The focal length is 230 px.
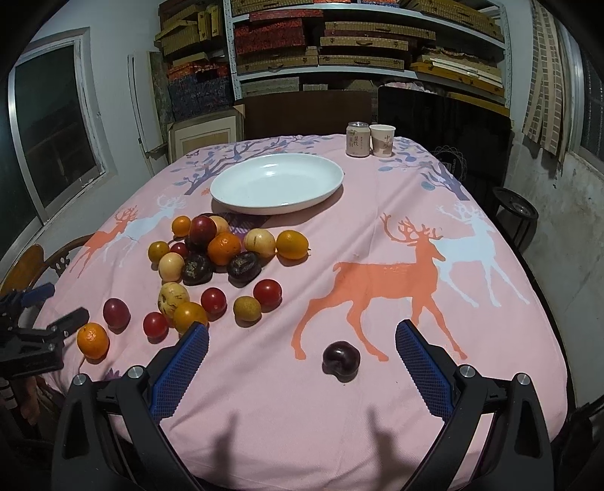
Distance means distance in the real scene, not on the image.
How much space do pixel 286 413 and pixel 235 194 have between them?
38.6cm

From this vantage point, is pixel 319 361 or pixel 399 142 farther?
pixel 399 142

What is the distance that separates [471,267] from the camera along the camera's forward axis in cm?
25.3

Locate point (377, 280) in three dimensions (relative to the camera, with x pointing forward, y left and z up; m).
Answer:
(0.263, -0.086, -0.027)

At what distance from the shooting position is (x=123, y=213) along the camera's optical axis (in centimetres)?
43.4

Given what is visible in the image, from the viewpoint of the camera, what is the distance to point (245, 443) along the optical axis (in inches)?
5.37

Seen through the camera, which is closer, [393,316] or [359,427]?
[359,427]

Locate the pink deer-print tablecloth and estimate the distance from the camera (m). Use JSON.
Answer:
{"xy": [378, 397], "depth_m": 0.162}

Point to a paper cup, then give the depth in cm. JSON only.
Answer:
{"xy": [381, 141], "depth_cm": 53.7}

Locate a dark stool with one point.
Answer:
[515, 206]

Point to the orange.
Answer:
(93, 341)

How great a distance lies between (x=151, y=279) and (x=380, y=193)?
41.7cm

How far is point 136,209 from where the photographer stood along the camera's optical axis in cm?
44.7

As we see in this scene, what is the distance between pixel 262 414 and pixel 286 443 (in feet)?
0.109

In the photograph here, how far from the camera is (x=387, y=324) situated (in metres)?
0.217

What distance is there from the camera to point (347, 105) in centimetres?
120.3

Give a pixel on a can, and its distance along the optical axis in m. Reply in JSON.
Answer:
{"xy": [357, 139], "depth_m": 0.536}

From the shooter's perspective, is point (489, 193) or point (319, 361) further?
point (489, 193)

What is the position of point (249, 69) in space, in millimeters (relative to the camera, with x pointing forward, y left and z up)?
(1109, 350, 1213)

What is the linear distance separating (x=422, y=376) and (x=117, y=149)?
1.756 meters

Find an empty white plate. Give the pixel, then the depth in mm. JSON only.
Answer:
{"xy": [277, 183], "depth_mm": 458}

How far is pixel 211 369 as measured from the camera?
18.6 cm

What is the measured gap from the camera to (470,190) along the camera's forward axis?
4.161 feet
